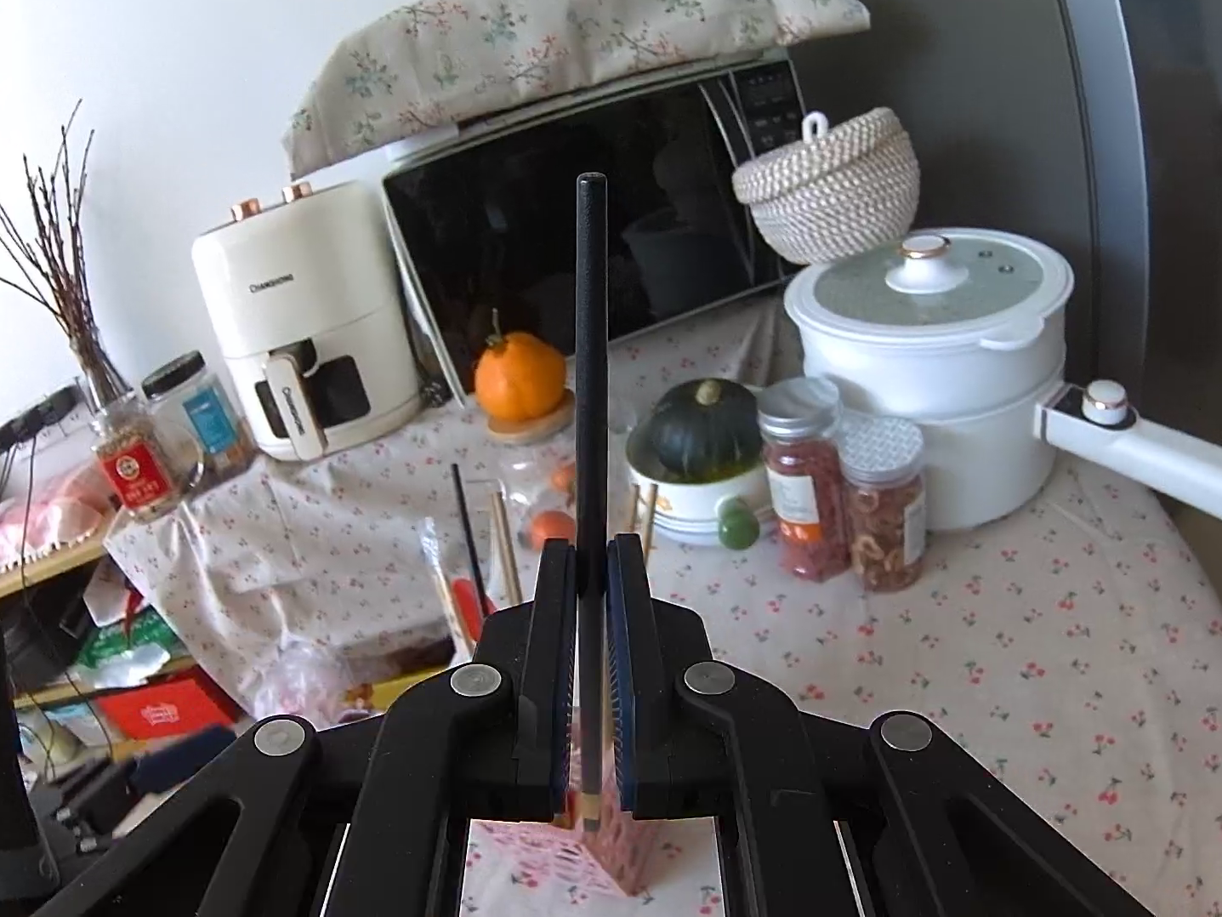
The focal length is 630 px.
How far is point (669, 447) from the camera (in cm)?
51.9
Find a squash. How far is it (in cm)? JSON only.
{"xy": [520, 373], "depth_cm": 52.0}
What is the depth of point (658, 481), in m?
0.498
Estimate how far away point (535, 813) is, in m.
0.064
